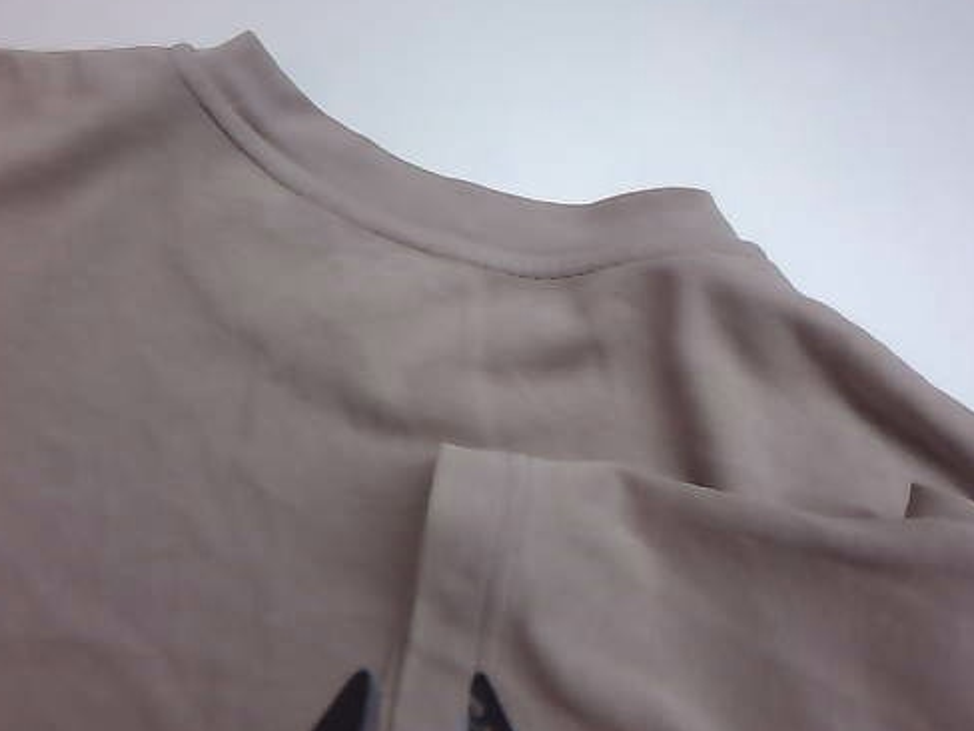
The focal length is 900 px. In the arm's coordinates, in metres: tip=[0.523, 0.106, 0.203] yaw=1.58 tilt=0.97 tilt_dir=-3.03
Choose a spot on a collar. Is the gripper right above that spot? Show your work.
Collar: pixel (450, 216)
Going straight down, the gripper lands at: (549, 702)
Offset right in the image ~ -0.032 m
Offset up in the image ~ 0.141 m
Image right, in the arm's axes = (cos(yaw), sin(yaw)) = (cos(1.58), sin(1.58)) = (-0.009, 1.000)
Image up, in the arm's axes = (-sin(yaw), cos(yaw)) = (-1.000, -0.009)
Move = offset right * image right + offset up * image up = -0.032 * (-0.009, 1.000) + 0.141 * (-1.000, -0.009) = (-0.141, -0.033) m
New position = tip + move = (0.523, 0.106) + (-0.141, -0.033) = (0.382, 0.073) m
Distance to move = sqrt((-0.141)**2 + (-0.033)**2) = 0.145 m
Lined up (within 0.02 m)? 0.145 >= 0.02, so no
